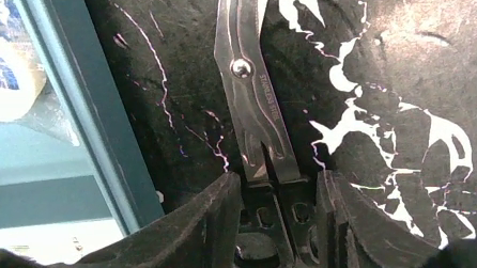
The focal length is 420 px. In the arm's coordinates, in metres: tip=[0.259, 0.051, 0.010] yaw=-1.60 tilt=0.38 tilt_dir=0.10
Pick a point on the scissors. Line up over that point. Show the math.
Scissors: pixel (276, 217)
Going straight down, the gripper lands at: (277, 178)
Error right in the image ≈ -0.001 m
Error up in the image ≈ -0.016 m
Image right, in the arm's axes = (cos(yaw), sin(yaw)) = (cos(-1.60), sin(-1.60)) = (-0.029, -1.000)
Image up, in the arm's axes = (-sin(yaw), cos(yaw)) = (1.000, -0.029)
Move = error right * image right + error up * image up = -0.001 * (-0.029, -1.000) + (-0.016) * (1.000, -0.029) = (-0.016, 0.001) m
Goal = tip + move = (0.259, 0.051) + (-0.016, 0.001) = (0.243, 0.052) m
Length of the move = sqrt((-0.016)^2 + 0.001^2) = 0.016 m
Lined up before moving (within 0.02 m)? 0.016 < 0.02, so yes
